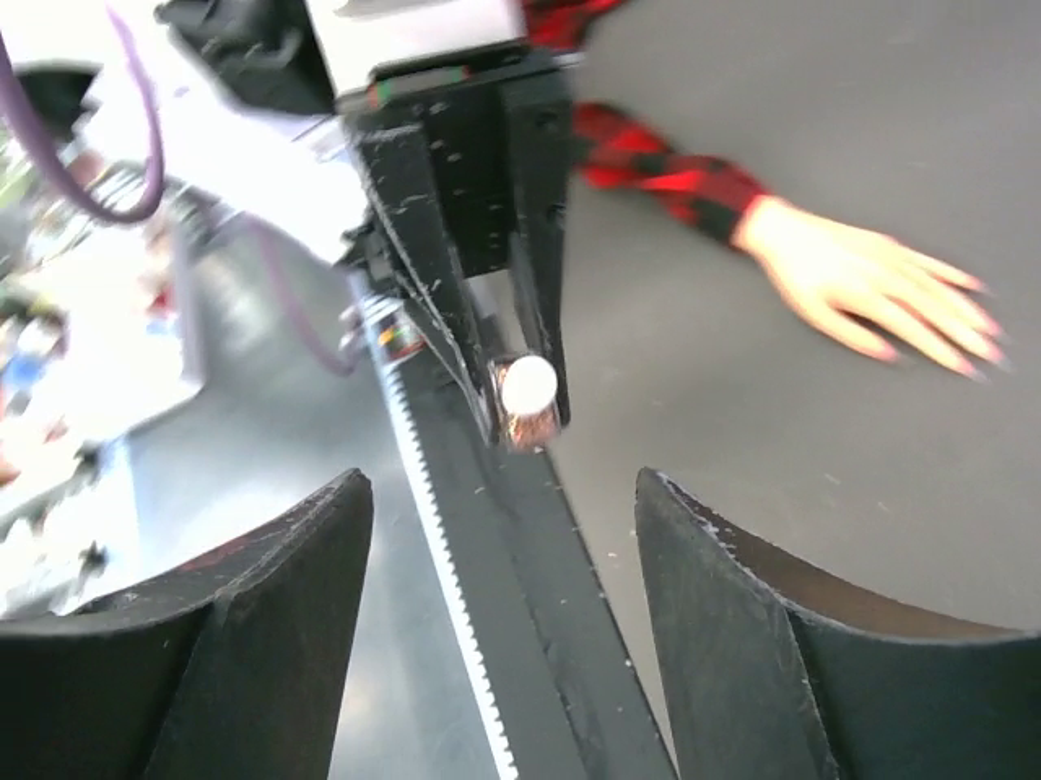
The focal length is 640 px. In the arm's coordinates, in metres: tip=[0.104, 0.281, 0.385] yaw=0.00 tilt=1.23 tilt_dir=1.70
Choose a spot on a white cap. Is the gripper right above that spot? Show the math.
White cap: at (529, 382)
Going straight down, the gripper lands at: (680, 576)
Gap right in the picture: about -0.005 m
Gap up in the picture: about 0.037 m
Picture right, in the arm's axes = (cos(yaw), sin(yaw)) = (cos(0.00), sin(0.00)) = (1.000, 0.000)
Picture up, in the arm's axes = (-sin(yaw), cos(yaw)) = (0.000, 1.000)
Move = gap right * picture right + gap up * picture up = -0.005 * (1.000, 0.000) + 0.037 * (0.000, 1.000) = (-0.005, 0.037) m
New position = tip + move = (0.104, 0.281) + (-0.005, 0.037) = (0.099, 0.318) m
Length of the move = sqrt((-0.005)^2 + 0.037^2) = 0.037 m
Lined up (within 0.02 m)? 0.037 >= 0.02, so no
